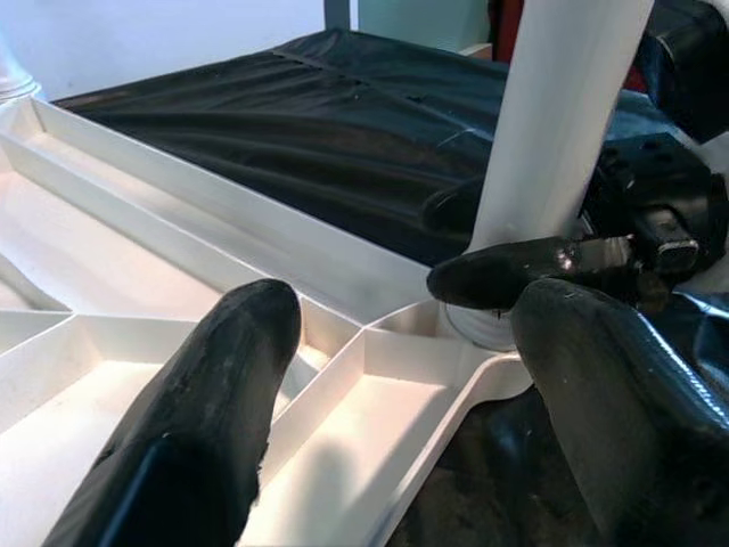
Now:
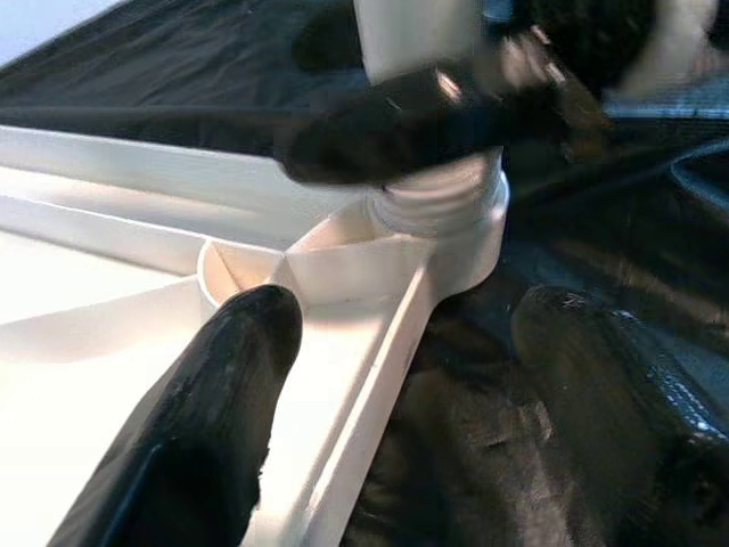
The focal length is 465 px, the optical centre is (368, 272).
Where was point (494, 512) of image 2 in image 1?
out of view
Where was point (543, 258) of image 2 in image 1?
hidden
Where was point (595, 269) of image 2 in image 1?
hidden
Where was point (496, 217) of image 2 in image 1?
hidden
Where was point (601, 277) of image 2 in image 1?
hidden
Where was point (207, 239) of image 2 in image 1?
[298, 293]
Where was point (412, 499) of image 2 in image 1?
out of view
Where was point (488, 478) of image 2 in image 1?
out of view
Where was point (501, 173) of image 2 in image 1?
hidden
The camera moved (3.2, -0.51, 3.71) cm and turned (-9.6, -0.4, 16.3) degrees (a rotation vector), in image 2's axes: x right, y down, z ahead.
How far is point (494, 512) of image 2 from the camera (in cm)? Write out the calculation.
In image 1: out of view, so can't triangulate
Depth by eye ≈ 13.7 cm
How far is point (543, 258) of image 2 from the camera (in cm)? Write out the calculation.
In image 1: hidden, so can't triangulate
Depth by eye ≈ 19.8 cm
